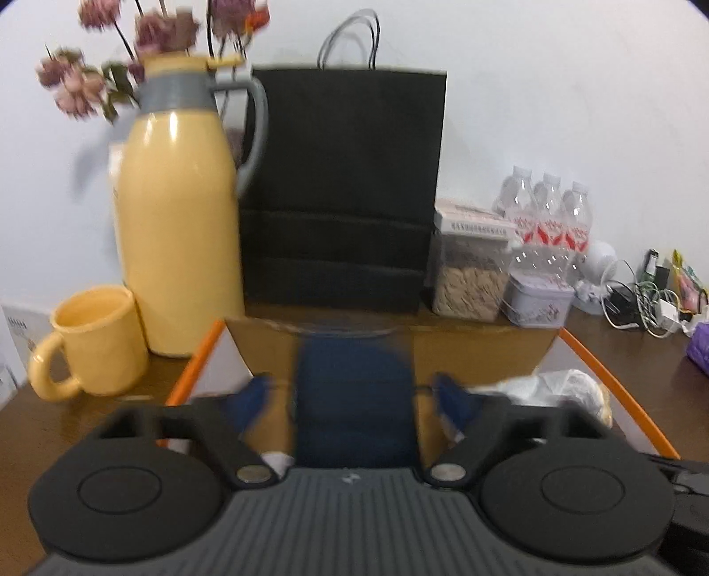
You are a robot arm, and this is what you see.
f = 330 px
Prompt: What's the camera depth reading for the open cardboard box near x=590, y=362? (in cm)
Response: 23.9

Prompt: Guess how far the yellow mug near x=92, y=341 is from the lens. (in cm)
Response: 22.6

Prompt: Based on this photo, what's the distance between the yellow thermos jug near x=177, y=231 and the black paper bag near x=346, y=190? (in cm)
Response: 21.4

